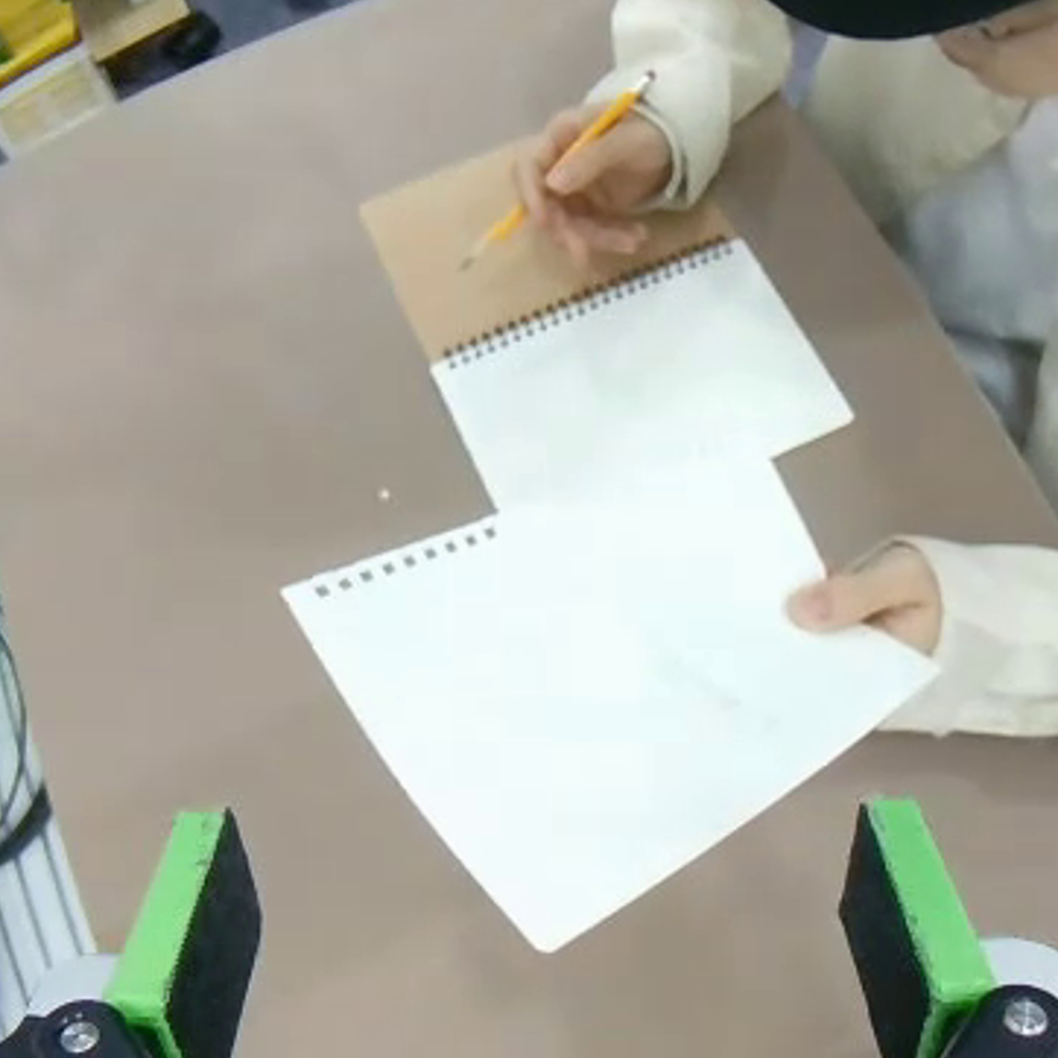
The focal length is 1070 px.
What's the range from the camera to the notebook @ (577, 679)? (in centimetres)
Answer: 55.6 cm
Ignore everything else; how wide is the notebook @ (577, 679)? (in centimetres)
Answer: 25.7 cm
